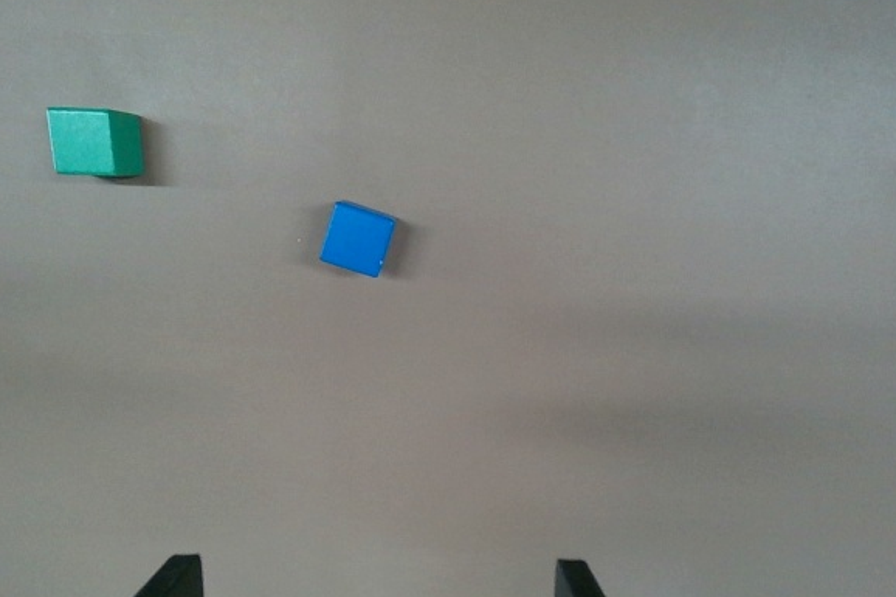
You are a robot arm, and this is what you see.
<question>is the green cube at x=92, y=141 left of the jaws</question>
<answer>yes</answer>
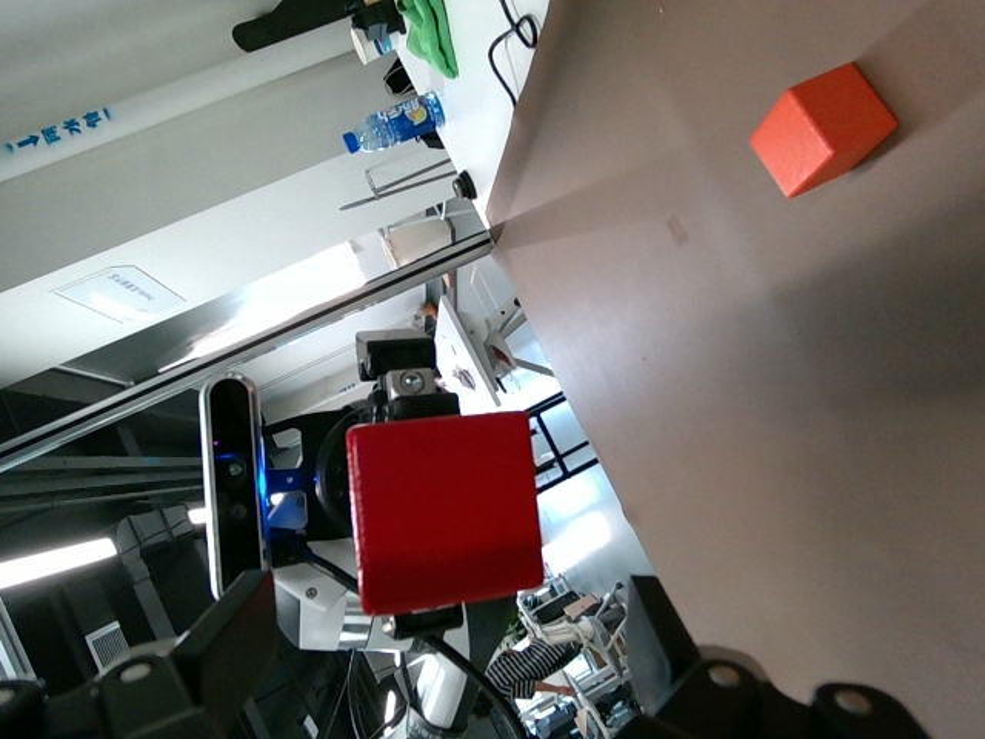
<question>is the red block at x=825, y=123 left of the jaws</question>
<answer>no</answer>
